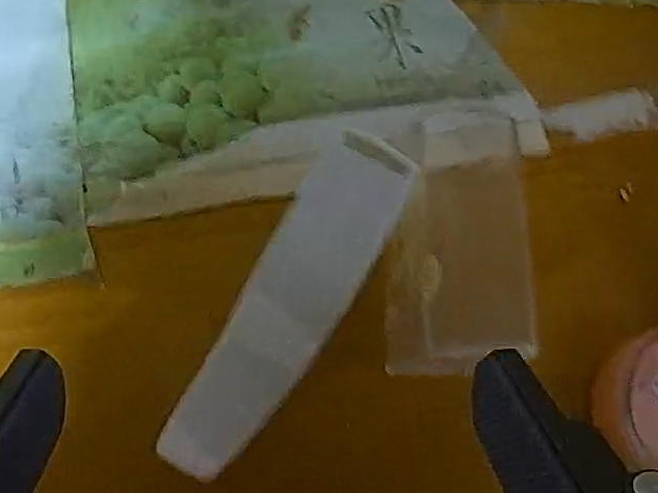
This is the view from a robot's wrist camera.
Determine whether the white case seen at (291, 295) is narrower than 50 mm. Yes.
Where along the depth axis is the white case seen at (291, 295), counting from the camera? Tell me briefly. In camera coordinates, the white case seen at (291, 295) has a depth of 5.1 in.
